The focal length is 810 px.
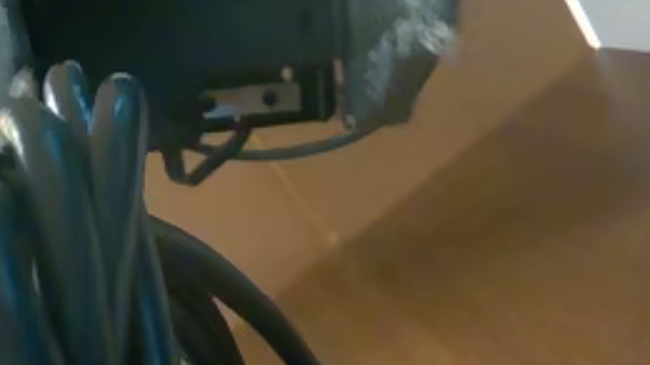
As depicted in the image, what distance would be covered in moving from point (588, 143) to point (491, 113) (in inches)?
6.95

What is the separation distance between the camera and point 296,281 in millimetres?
1083

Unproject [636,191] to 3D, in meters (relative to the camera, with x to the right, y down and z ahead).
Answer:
(0.292, 0.012, 0.855)

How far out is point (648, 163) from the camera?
88.1 cm

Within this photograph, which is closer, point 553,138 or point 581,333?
point 581,333

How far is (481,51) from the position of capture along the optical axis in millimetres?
1103

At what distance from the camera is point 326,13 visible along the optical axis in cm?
25.3

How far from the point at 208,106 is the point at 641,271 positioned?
23.38 inches

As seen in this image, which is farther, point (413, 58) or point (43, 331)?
point (413, 58)

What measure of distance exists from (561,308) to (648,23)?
0.417 meters

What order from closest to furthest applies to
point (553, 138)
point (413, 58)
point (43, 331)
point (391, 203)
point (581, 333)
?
point (43, 331) < point (413, 58) < point (581, 333) < point (553, 138) < point (391, 203)

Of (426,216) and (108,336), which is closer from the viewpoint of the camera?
(108,336)

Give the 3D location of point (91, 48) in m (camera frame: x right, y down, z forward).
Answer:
(-0.071, -0.041, 0.242)

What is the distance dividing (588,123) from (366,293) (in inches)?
12.47

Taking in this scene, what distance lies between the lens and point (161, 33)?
245 mm

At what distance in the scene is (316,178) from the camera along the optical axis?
3.490 feet

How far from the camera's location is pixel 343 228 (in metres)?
1.089

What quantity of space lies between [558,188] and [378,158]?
0.240m

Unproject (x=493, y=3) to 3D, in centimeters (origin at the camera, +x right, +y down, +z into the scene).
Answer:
(20.1, -21.9, 109.6)

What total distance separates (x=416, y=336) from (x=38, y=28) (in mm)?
670

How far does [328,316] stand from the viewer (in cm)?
97.4

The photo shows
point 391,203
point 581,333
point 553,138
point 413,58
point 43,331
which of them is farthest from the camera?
point 391,203

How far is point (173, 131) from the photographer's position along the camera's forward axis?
0.825ft
